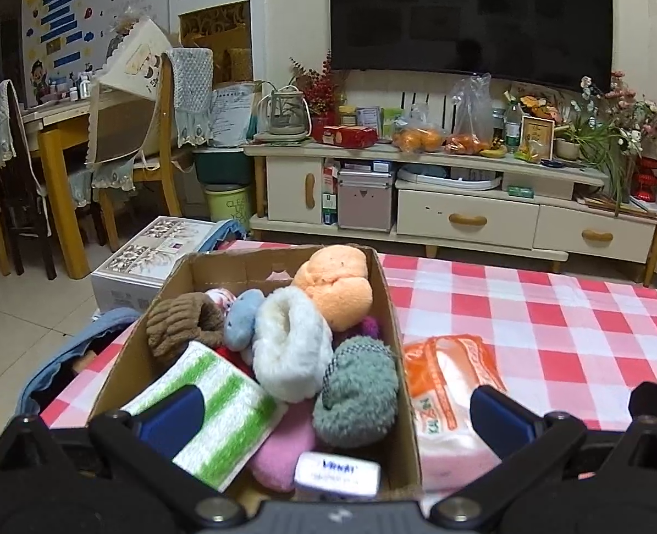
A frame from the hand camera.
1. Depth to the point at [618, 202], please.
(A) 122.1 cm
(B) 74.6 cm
A
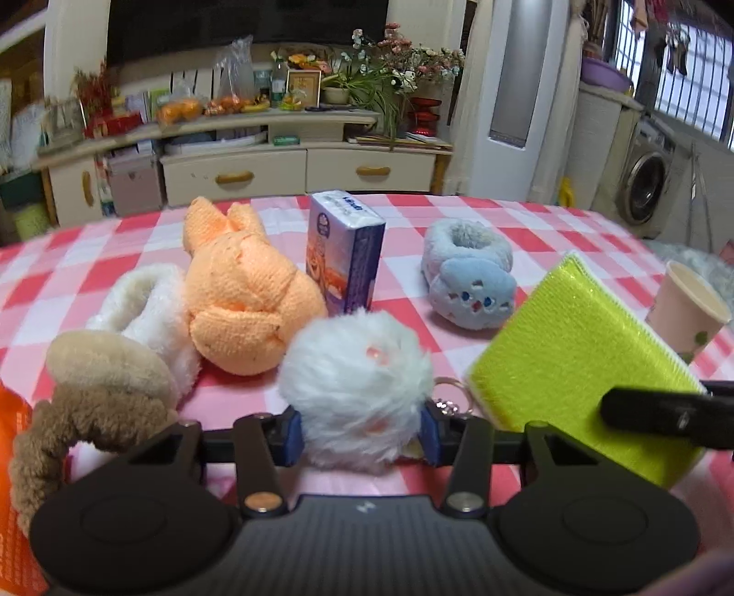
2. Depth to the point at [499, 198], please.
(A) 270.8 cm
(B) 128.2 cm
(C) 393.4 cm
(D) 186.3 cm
B
